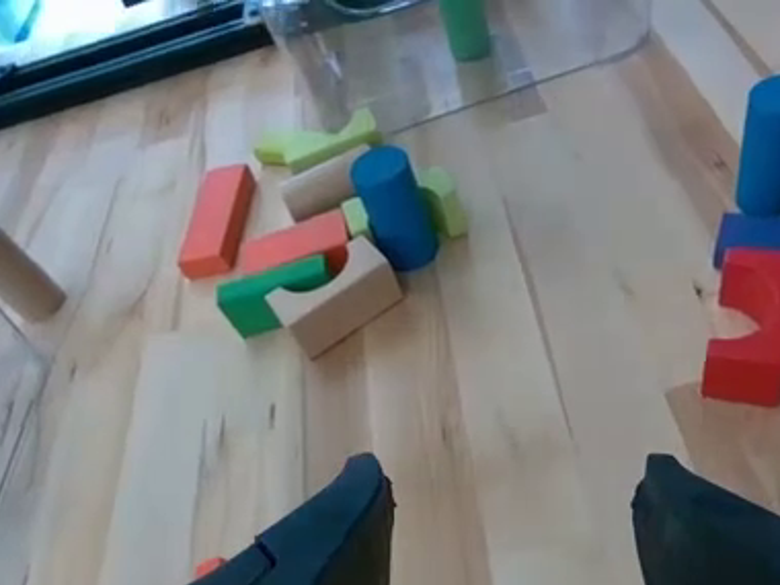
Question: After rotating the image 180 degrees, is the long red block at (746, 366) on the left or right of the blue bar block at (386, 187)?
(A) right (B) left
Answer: B

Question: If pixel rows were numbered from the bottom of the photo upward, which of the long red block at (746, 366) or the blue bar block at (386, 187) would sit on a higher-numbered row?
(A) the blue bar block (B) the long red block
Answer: A

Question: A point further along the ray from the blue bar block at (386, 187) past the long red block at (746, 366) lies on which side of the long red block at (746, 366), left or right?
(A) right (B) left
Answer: A

